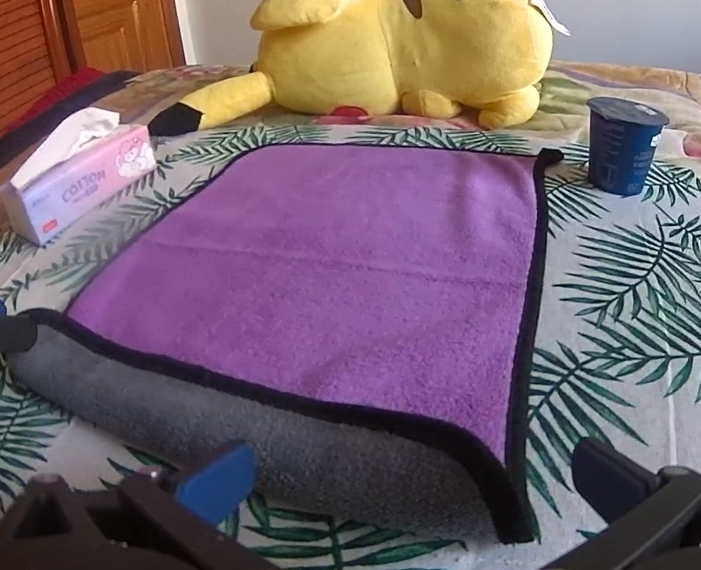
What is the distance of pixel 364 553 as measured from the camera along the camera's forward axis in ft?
0.491

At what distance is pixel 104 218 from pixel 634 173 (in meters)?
0.461

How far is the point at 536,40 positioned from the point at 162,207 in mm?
441

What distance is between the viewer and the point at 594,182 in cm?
35.2

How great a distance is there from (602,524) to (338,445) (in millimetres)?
103

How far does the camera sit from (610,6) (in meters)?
1.151

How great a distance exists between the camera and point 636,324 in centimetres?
22.4

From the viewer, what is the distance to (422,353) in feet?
0.721

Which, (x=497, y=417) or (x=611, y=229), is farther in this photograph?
(x=611, y=229)

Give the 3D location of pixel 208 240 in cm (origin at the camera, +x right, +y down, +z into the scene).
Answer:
(-10.1, -3.3, 33.2)

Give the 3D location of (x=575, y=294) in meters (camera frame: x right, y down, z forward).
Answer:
(0.125, 0.004, 0.249)

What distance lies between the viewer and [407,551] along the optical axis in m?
0.148

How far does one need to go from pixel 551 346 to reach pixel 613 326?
4.0 cm

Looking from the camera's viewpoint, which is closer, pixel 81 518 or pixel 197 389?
pixel 81 518

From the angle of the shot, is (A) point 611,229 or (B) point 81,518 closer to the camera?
(B) point 81,518

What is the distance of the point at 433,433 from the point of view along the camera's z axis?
15.2 centimetres

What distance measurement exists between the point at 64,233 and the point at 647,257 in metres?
0.486

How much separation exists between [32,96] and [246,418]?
95.1 cm

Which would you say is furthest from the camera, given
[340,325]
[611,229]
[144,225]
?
[144,225]

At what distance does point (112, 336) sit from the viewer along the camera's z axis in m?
0.262

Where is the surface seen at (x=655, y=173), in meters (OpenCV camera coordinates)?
(0.272, -0.109, 0.369)

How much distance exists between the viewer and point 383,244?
301 mm

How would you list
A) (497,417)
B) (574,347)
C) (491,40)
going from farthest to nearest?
(491,40) → (574,347) → (497,417)
